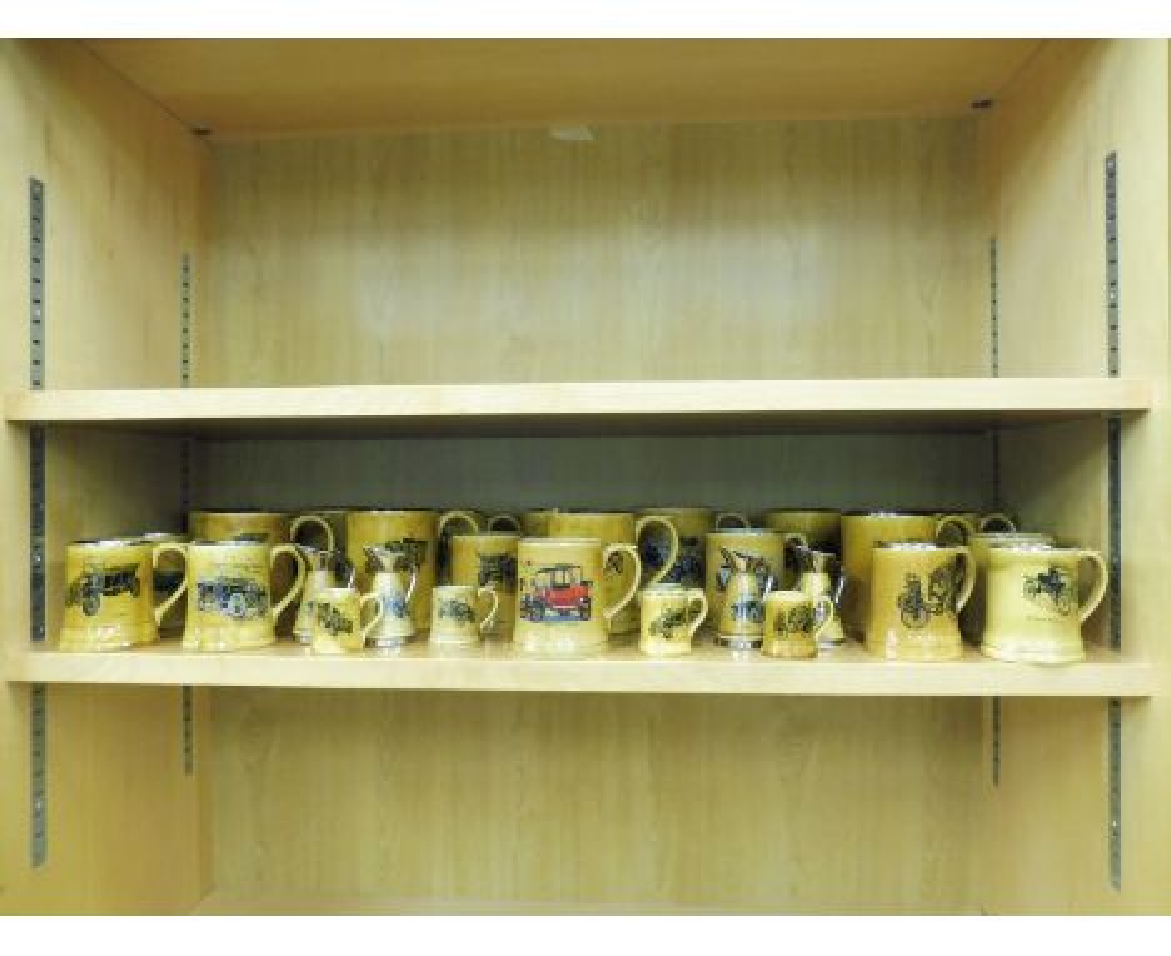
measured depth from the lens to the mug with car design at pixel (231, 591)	114.1 cm
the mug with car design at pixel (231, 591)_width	11.0 cm
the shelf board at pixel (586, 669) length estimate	89.1 cm
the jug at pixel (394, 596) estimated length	8.1 cm
